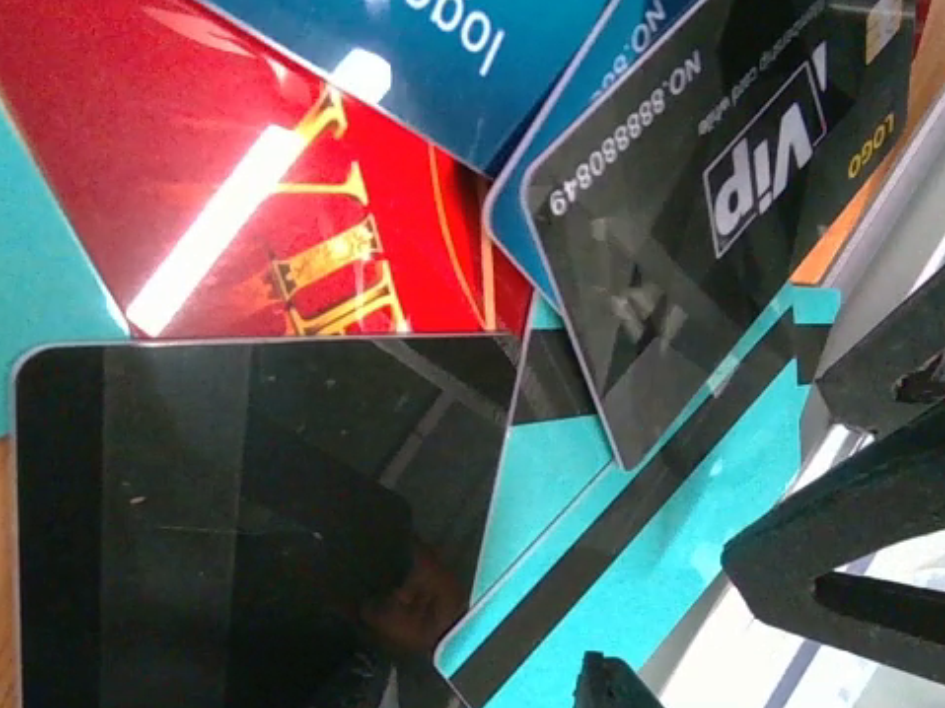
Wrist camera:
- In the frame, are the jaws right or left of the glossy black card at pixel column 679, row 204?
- left
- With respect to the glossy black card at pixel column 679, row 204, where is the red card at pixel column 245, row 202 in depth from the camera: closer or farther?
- closer
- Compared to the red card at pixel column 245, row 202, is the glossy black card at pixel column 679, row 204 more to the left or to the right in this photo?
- right
